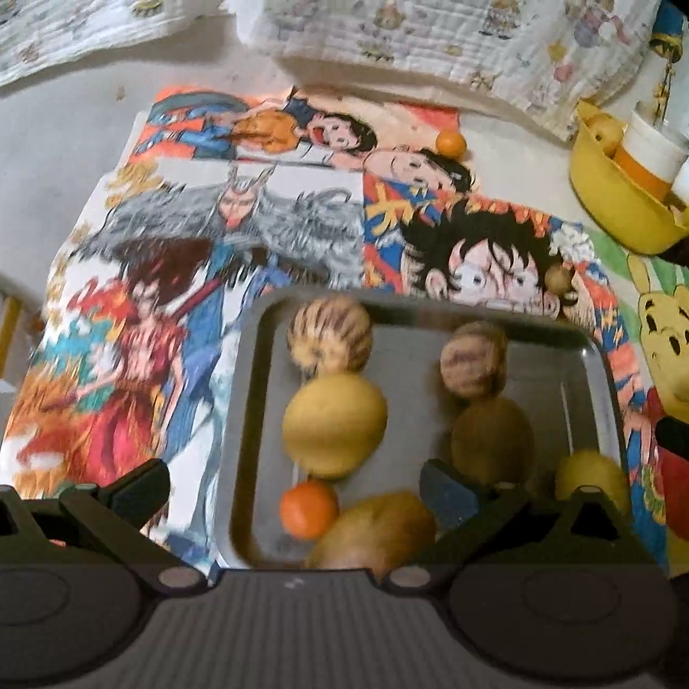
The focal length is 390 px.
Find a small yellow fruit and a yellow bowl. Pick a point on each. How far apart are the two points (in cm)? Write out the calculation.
Small yellow fruit: at (333, 424), depth ~ 20.3 cm
Yellow bowl: at (607, 190), depth ~ 28.7 cm
Offset in the image plane ~ 37.9 cm
Depth offset = 28.7 - 20.3 = 8.4 cm
Total distance = sqrt(offset in the image plane**2 + depth offset**2) = sqrt(37.9**2 + 8.4**2) = 38.8 cm
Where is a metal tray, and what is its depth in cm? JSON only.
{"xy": [560, 381], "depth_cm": 26.3}
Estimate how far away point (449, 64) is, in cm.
30.5
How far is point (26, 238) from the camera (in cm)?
61.6
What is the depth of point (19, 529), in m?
0.06
